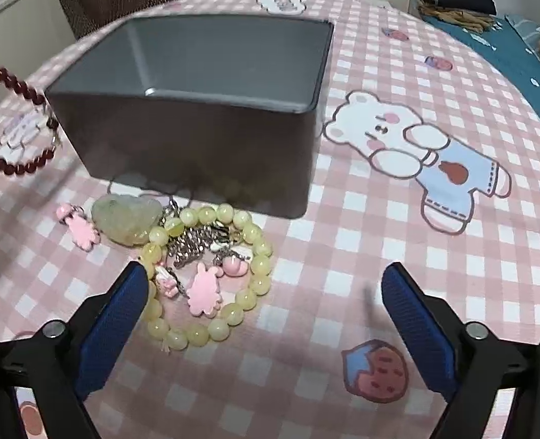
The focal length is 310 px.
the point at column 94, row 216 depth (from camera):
6.2 inches.
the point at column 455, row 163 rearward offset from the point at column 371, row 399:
2.7 inches.
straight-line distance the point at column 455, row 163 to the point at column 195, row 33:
7.6 inches.
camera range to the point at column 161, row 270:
5.4 inches.
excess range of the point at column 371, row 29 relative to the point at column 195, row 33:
4.5 inches.
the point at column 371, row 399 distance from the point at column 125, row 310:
4.0 inches.
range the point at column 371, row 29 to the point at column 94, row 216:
12.9 inches.
